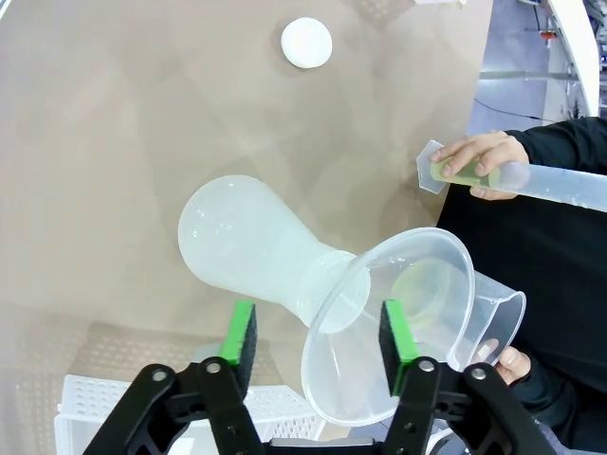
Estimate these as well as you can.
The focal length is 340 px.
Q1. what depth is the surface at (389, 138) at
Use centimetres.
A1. 40.7 centimetres

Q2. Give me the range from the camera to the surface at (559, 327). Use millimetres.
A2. 365 millimetres

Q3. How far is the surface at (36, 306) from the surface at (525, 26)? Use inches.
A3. 133.1 inches

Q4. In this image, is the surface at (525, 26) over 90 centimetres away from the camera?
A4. yes

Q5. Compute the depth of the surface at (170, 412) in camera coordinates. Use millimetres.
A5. 86 millimetres

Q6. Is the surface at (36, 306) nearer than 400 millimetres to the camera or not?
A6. yes

